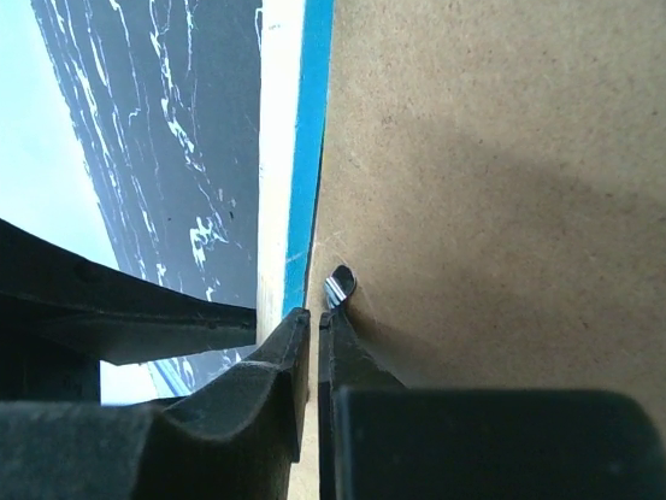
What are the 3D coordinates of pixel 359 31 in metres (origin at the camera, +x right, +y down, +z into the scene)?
(0.005, -0.041, 0.099)

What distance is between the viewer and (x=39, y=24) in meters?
0.396

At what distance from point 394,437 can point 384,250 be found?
0.290 feet

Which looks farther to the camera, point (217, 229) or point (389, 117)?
point (217, 229)

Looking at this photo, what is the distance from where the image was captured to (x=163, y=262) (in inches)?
14.02

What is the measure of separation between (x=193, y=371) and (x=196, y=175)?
21.7cm

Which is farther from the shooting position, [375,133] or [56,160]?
[56,160]

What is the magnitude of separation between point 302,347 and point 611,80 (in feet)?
0.283

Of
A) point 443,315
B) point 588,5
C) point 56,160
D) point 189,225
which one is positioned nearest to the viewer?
point 588,5

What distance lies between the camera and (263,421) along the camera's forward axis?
2.97 inches

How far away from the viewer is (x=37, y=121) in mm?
444

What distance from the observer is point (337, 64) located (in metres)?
0.108

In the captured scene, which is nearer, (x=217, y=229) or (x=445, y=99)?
(x=445, y=99)

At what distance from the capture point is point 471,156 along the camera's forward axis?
88mm

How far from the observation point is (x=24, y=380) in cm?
15.4

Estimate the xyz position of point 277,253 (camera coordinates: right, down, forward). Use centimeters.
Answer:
(-1.6, 0.1, 15.0)

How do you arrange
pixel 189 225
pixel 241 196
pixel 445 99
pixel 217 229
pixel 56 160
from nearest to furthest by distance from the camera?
pixel 445 99
pixel 241 196
pixel 217 229
pixel 189 225
pixel 56 160

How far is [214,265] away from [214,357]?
3.41 inches

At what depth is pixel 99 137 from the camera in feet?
1.228

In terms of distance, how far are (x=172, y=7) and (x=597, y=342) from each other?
0.179 meters

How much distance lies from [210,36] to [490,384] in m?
0.141

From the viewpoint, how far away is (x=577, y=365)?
8.7 centimetres

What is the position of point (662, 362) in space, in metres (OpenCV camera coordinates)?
(0.047, 0.016, 0.073)
